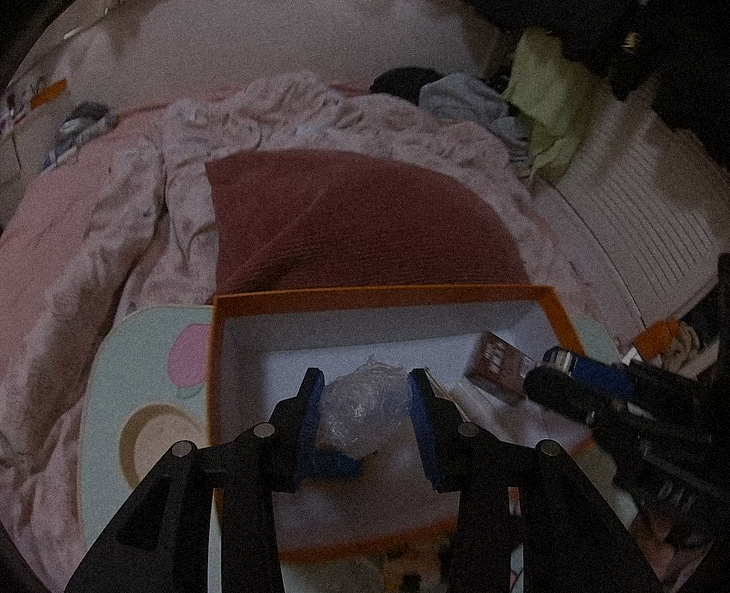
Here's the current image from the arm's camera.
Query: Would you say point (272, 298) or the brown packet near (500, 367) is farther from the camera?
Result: The brown packet near (500, 367).
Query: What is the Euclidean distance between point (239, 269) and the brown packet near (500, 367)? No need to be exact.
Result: 212 mm.
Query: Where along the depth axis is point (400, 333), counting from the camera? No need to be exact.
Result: 196 mm.
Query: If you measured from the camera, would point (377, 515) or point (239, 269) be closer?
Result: Point (377, 515).
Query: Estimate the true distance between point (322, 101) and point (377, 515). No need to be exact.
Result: 781 mm.
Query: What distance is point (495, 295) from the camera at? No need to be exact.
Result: 182 mm.
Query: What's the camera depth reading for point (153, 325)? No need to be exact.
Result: 176 mm.
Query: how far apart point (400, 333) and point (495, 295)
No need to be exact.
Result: 73 mm.
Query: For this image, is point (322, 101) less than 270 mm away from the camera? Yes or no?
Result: No.
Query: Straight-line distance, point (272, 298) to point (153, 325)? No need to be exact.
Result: 126 mm.
